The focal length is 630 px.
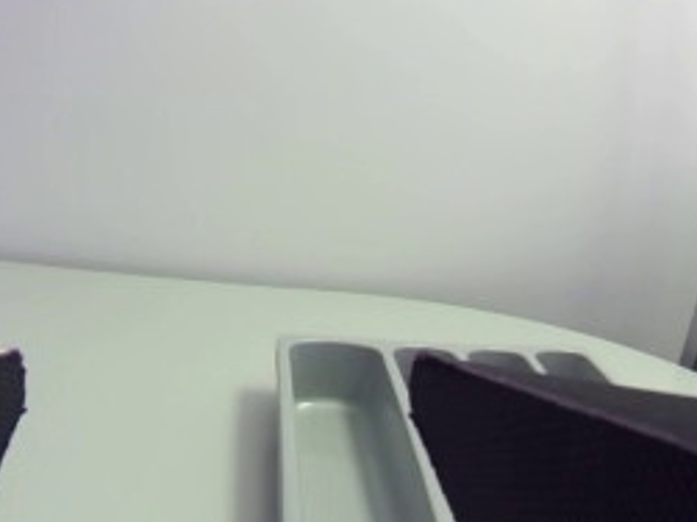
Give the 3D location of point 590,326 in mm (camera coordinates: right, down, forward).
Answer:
(370, 102, 910)

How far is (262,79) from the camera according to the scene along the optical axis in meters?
0.737

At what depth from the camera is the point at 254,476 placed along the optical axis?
418 millimetres

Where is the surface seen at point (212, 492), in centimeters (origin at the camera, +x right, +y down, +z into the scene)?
(-8.4, 15.4, 39.1)

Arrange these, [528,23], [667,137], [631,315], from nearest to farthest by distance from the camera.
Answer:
[528,23]
[667,137]
[631,315]

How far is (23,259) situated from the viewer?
76.4cm

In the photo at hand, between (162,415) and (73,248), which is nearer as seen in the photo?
(162,415)

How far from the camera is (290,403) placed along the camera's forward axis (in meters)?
0.413

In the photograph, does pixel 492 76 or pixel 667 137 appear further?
pixel 667 137

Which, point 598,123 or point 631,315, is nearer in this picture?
point 598,123

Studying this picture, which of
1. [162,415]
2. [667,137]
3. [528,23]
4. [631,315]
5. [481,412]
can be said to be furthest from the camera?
[631,315]

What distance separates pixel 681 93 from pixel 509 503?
92.5cm

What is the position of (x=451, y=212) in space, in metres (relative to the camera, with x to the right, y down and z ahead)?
(0.136, -0.062, 0.824)

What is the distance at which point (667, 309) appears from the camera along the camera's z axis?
36.38 inches

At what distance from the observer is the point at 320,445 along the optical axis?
0.464m

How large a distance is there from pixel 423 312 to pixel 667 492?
0.733 meters

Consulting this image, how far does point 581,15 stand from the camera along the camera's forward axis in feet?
2.521

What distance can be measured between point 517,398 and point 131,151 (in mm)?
739

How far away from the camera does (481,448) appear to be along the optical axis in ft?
0.282

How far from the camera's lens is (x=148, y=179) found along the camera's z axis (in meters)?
0.754

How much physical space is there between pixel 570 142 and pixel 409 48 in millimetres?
259

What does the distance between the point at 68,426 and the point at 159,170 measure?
40.3 cm

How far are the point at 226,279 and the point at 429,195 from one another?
283 mm
